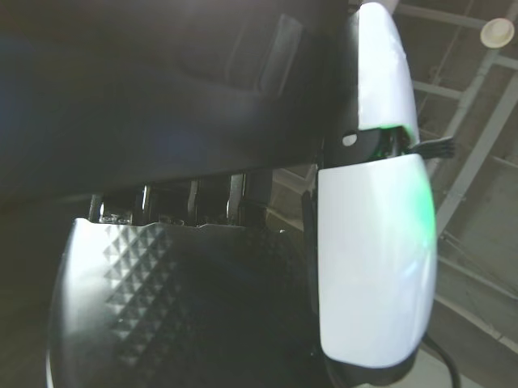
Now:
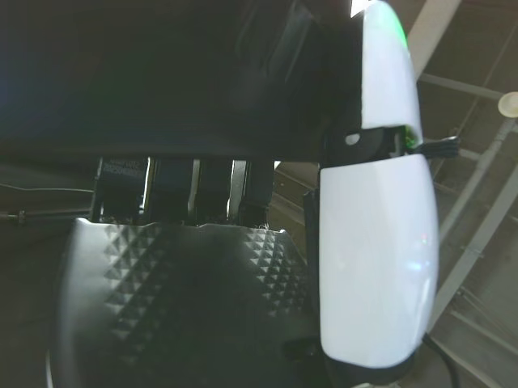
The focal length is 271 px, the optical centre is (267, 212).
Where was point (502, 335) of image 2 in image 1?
[483, 274]
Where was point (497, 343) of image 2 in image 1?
[478, 282]
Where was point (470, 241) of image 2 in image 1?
[452, 185]
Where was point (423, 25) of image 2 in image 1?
out of view
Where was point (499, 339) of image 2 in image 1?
[481, 277]
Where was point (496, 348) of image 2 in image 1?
[478, 286]
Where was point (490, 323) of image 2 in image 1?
[472, 264]
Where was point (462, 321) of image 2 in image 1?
[445, 264]
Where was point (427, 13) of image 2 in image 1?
out of view
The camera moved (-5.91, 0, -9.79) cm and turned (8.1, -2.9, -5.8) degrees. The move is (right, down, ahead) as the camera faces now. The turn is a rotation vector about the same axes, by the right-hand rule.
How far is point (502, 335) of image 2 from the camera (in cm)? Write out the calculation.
Same point in image 1: (483, 274)
Lens distortion: too large to triangulate
Depth by eye ≈ 200.4 cm
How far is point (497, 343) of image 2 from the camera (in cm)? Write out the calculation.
Same point in image 1: (478, 282)
Lens distortion: too large to triangulate
Depth by eye ≈ 201.0 cm
